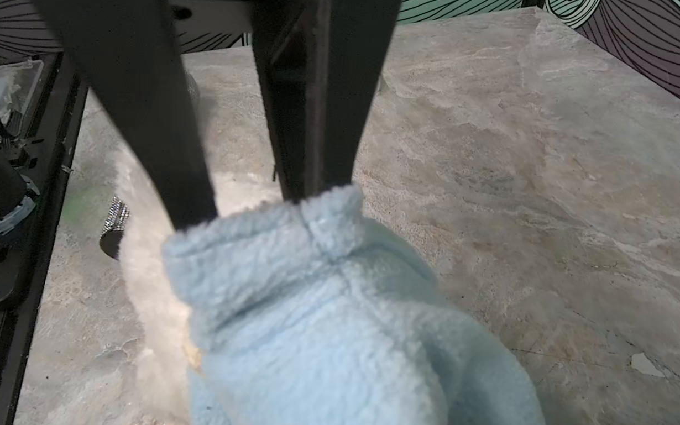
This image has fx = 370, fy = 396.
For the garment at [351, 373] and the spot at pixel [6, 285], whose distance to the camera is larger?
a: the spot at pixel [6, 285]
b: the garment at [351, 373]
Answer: a
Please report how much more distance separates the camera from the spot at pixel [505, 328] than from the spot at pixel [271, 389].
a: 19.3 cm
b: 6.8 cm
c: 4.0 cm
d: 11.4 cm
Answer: a
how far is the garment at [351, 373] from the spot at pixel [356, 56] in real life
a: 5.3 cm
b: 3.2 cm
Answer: a
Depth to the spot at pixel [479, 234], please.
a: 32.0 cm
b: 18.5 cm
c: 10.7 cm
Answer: a
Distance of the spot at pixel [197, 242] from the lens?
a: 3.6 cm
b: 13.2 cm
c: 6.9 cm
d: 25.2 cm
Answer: c
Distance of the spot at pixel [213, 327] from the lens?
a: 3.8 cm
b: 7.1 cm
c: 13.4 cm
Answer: b
